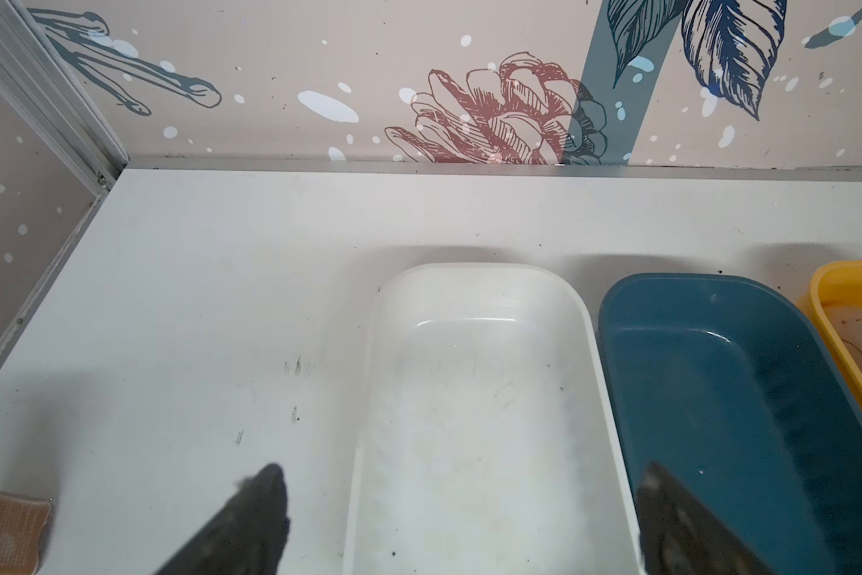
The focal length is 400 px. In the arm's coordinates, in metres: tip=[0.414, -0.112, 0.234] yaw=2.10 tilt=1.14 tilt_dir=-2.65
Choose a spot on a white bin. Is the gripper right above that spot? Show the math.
White bin: at (384, 297)
Where the gripper would land: (437, 552)
Gap right in the picture ~ -0.044 m
Gap up in the picture ~ 0.142 m
Picture right, in the arm's axes = (cos(yaw), sin(yaw)) = (cos(2.10), sin(2.10)) = (-0.505, 0.863)
Picture up, in the arm's axes = (-sin(yaw), cos(yaw)) = (-0.863, -0.505)
Move = gap right * picture right + gap up * picture up = -0.044 * (-0.505, 0.863) + 0.142 * (-0.863, -0.505) = (-0.100, -0.110) m
New position = tip + move = (0.414, -0.112) + (-0.100, -0.110) = (0.314, -0.222) m
Distance to move = sqrt((-0.100)**2 + (-0.110)**2) = 0.149 m
Lined up (within 0.02 m)? 0.149 >= 0.02, so no
